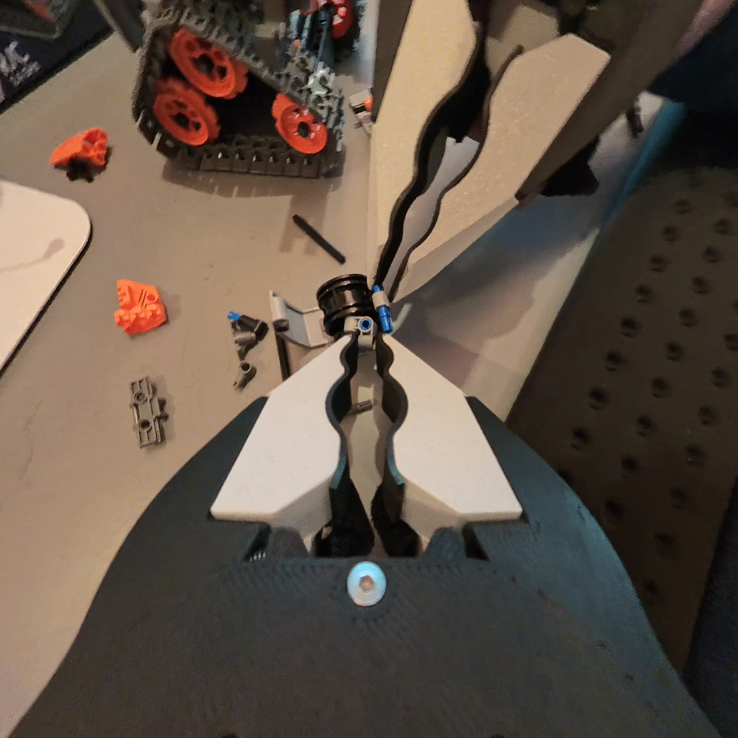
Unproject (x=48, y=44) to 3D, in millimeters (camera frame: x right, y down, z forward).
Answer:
(-247, -250, 238)

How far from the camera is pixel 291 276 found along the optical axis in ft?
0.641

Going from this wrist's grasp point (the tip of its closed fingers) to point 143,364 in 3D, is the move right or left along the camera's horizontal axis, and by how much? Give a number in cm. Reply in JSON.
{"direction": "left", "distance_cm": 13.2}

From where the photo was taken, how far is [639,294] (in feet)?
0.533

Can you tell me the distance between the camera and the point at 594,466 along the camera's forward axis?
0.461 ft

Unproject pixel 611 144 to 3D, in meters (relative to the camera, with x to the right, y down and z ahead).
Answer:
(0.170, -0.157, 0.216)

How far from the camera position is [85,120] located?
23.5 centimetres

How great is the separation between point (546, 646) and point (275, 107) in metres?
0.260

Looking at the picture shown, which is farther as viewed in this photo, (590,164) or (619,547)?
(590,164)

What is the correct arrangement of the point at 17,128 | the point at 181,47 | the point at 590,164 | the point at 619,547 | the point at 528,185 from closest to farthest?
1. the point at 528,185
2. the point at 619,547
3. the point at 181,47
4. the point at 590,164
5. the point at 17,128

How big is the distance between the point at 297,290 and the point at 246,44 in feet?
0.397

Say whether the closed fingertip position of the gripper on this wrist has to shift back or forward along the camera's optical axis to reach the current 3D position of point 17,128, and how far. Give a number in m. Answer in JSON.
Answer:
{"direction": "forward", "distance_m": 0.083}

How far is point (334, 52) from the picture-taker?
0.243 m

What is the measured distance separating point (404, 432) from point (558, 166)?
0.333ft

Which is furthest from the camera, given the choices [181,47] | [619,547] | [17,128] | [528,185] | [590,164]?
[17,128]

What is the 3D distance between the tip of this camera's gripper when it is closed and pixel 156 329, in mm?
133

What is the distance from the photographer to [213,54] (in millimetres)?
166

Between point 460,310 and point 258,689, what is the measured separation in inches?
7.04

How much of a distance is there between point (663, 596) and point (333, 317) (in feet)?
0.597

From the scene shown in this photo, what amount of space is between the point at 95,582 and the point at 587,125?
0.903 ft

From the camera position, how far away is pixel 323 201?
0.210 metres

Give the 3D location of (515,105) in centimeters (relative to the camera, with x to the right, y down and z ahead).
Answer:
(4.8, -8.6, 10.1)

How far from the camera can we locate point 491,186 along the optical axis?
11.1 cm

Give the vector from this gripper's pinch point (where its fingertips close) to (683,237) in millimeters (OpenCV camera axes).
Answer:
(173, -57, 19)

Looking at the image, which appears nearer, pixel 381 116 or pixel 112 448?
pixel 381 116

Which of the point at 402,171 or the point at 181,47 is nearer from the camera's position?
the point at 402,171

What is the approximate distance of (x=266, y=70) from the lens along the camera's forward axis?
158 mm
